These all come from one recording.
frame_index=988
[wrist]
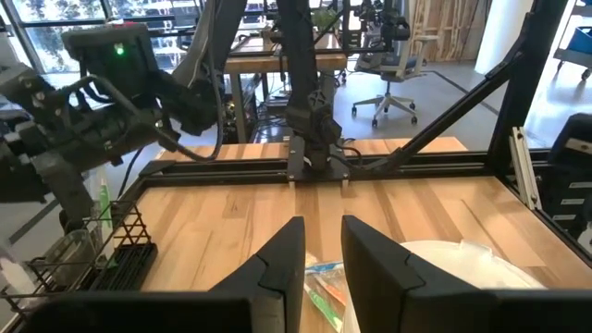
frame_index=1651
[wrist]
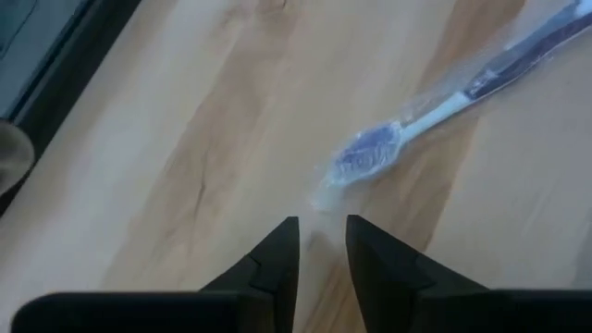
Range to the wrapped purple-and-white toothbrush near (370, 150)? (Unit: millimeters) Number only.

127

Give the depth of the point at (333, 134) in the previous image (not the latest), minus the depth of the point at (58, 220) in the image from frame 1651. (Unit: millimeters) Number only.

412

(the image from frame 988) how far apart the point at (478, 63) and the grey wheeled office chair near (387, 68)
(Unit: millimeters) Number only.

2191

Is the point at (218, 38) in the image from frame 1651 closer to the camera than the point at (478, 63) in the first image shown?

yes

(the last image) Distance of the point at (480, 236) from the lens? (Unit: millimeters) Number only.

106

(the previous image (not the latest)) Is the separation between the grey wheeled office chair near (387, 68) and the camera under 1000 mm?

no

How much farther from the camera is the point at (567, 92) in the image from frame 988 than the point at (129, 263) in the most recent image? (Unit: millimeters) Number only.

3034

